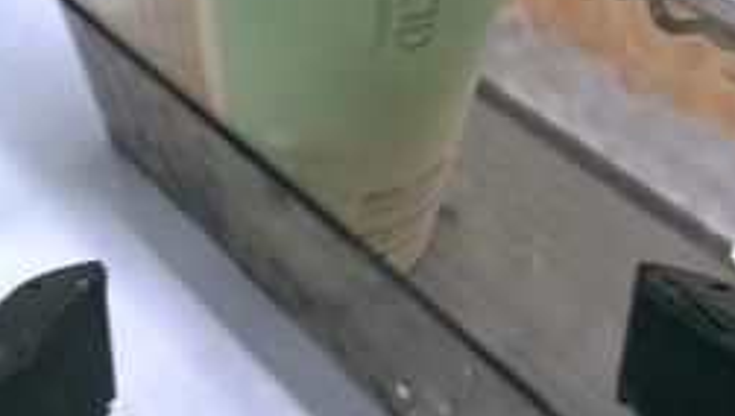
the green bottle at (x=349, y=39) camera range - 14 cm
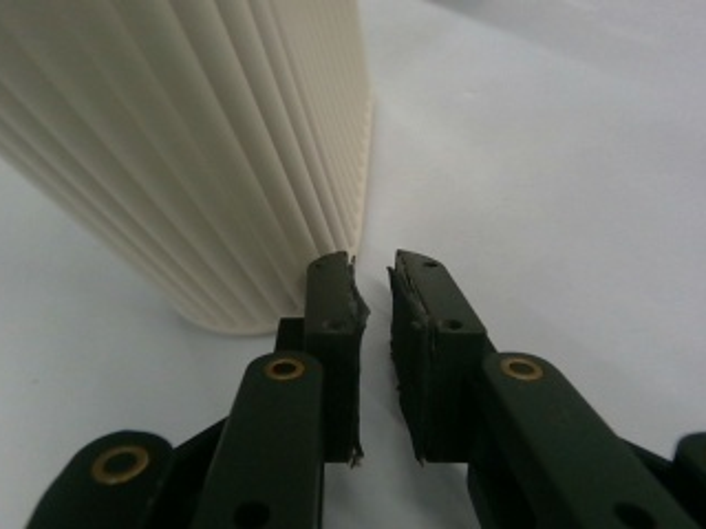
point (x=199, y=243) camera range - 7 cm
